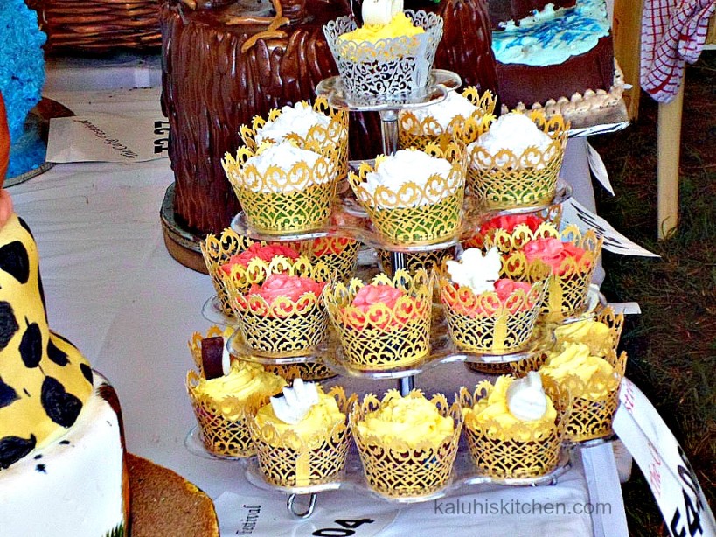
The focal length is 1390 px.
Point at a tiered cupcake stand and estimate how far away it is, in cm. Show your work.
Location: (397, 259)
Endpoints: (397, 101), (397, 500)
Apparent size = 500 − 101 = 399 px
Physical size ≈ 29.7 cm
Depth = focal length × physical size / apparent size = 1390 × 29.7 / 399 = 103.5 cm
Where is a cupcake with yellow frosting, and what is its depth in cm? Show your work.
Location: (406, 442)
Endpoints: (363, 400), (448, 482)
Apparent size = √((448 − 363)² + (482 − 400)²) = 118 px
Physical size ≈ 8.5 cm
Depth = focal length × physical size / apparent size = 1390 × 8.5 / 118 = 100.1 cm
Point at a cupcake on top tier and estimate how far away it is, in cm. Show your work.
Location: (284, 184)
Endpoints: (229, 179), (335, 190)
Apparent size = √((335 − 229)² + (190 − 179)²) = 107 px
Physical size ≈ 7.9 cm
Depth = focal length × physical size / apparent size = 1390 × 7.9 / 107 = 102.6 cm
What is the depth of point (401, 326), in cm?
99.4
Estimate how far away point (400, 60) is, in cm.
100.2
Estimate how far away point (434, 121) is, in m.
1.12
